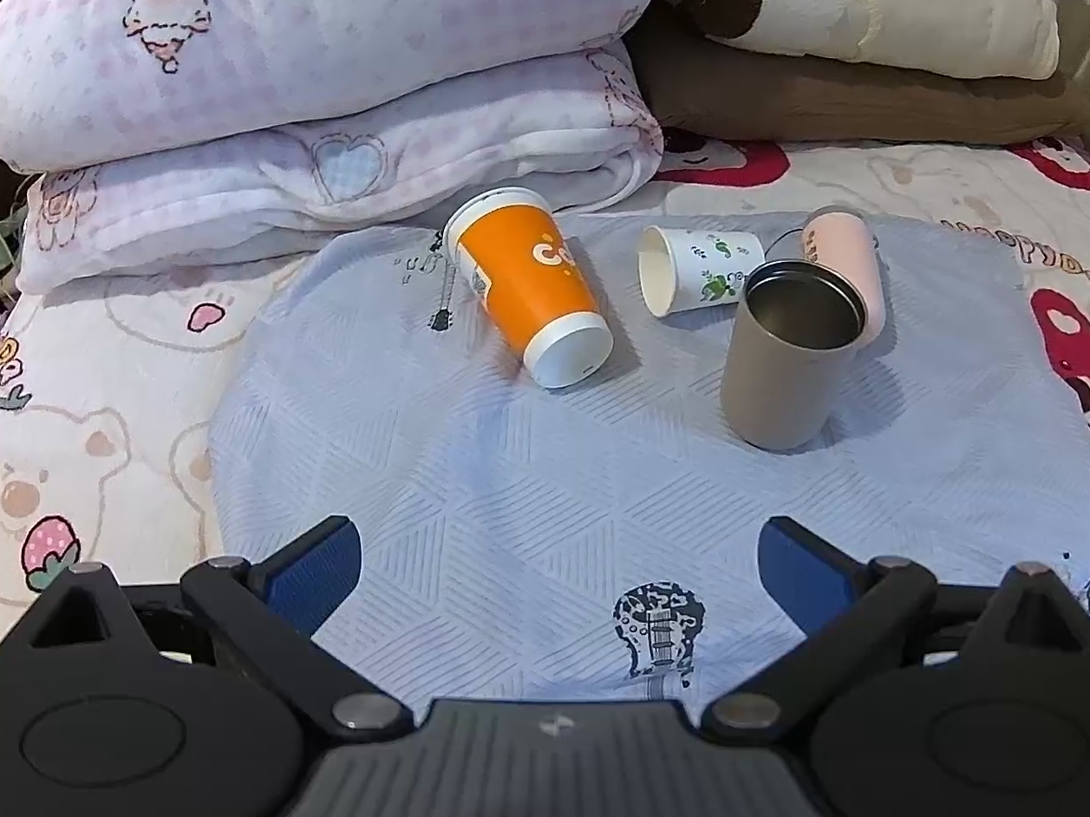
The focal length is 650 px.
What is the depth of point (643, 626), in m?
0.336
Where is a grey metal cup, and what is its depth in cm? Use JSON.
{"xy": [802, 316], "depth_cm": 37.2}
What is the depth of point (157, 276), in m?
0.559
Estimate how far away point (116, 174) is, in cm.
47.1
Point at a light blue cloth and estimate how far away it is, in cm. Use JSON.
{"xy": [556, 547], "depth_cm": 36.9}
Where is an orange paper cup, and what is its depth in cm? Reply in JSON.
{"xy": [503, 238], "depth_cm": 44.3}
